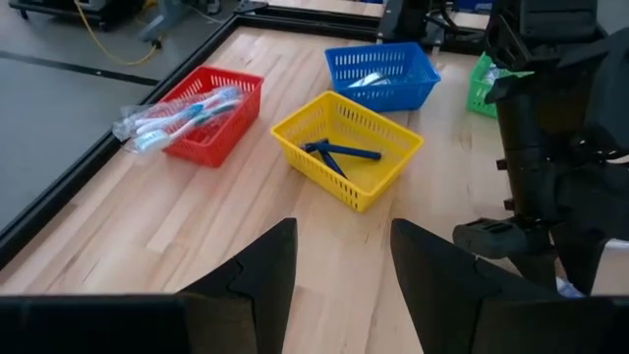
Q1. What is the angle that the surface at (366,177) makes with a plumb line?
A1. 90 degrees

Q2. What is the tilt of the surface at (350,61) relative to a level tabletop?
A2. 75 degrees

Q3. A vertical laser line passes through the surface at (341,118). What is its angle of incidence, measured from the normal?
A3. 82 degrees

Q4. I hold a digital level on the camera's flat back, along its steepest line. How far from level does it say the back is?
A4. 40 degrees

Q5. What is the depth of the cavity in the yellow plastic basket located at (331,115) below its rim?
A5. 5cm

